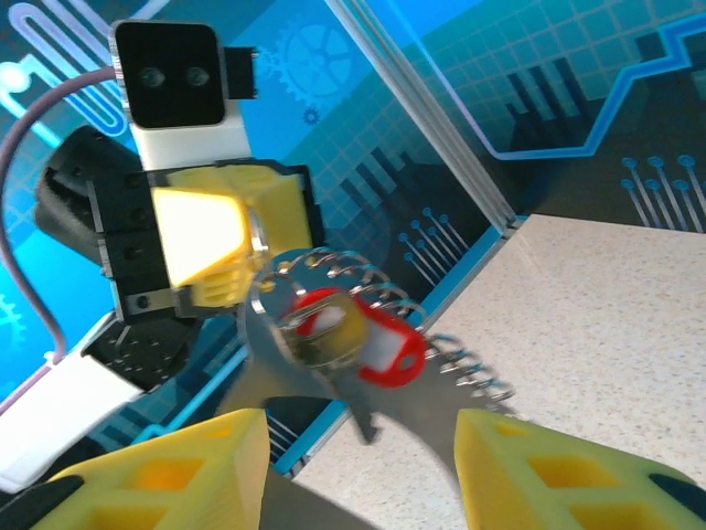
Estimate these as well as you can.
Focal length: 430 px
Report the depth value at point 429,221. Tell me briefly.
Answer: That's 0.90 metres.
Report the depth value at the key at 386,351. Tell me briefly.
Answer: That's 0.12 metres.
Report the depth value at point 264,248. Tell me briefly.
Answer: That's 0.13 metres.
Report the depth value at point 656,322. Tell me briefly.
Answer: That's 0.53 metres.
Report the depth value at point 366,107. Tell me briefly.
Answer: That's 0.81 metres.
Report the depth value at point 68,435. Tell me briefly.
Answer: That's 0.34 metres.
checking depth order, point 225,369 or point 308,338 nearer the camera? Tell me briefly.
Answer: Closer: point 308,338
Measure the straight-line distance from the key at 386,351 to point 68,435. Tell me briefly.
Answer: Just about 0.34 metres.
